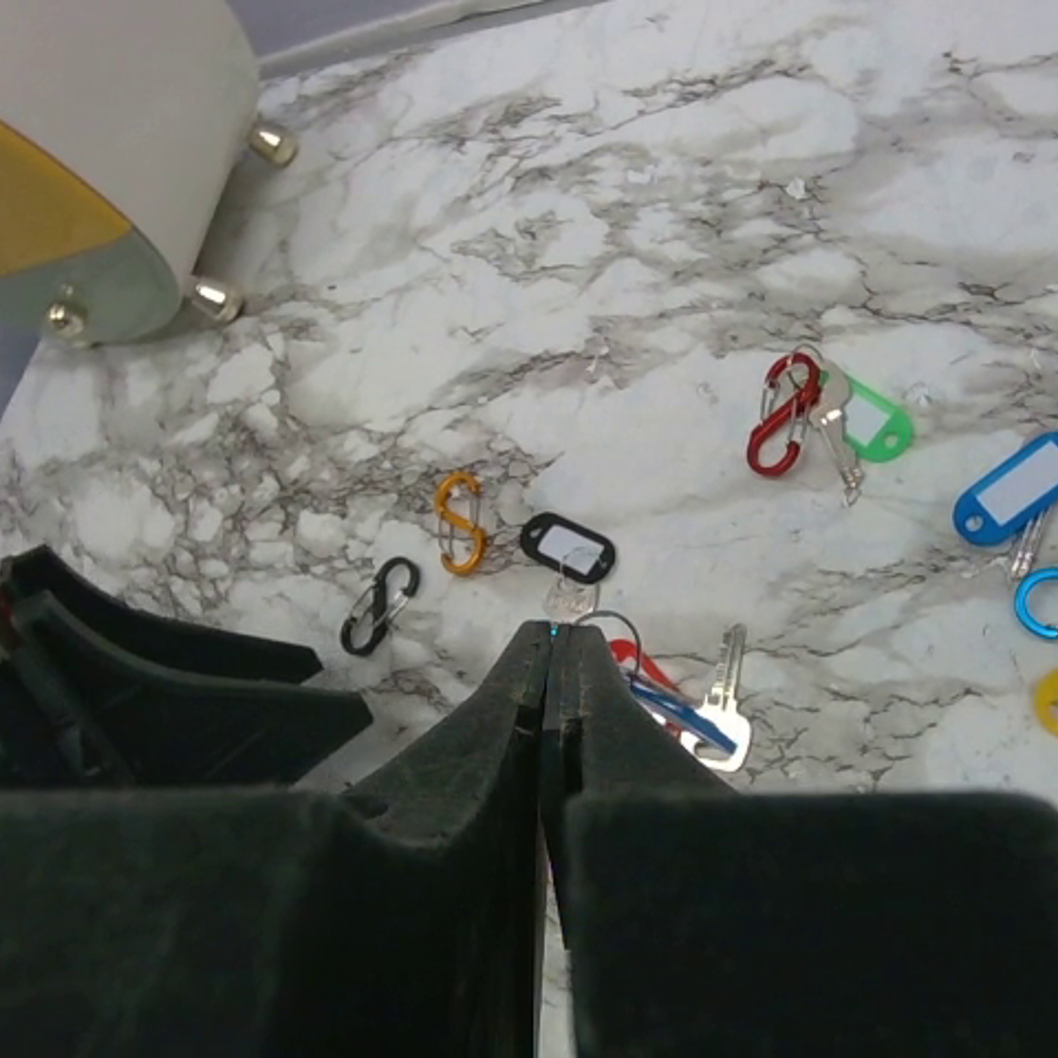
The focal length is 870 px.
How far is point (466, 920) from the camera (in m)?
0.05
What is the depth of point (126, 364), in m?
0.59
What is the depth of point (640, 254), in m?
0.41
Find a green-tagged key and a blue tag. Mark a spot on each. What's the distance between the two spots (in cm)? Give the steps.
Green-tagged key: at (880, 428), depth: about 32.1 cm
Blue tag: at (1056, 461), depth: about 28.2 cm
Gap across the image: about 4.8 cm
Depth gap = 32.1 - 28.2 = 3.9 cm
Straight-line distance = sqrt(gap across the image^2 + depth gap^2) = sqrt(4.8^2 + 3.9^2) = 6.2 cm
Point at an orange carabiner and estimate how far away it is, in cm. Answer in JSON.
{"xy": [448, 519], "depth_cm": 40.2}
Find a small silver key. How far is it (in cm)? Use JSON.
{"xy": [829, 413], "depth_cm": 33.1}
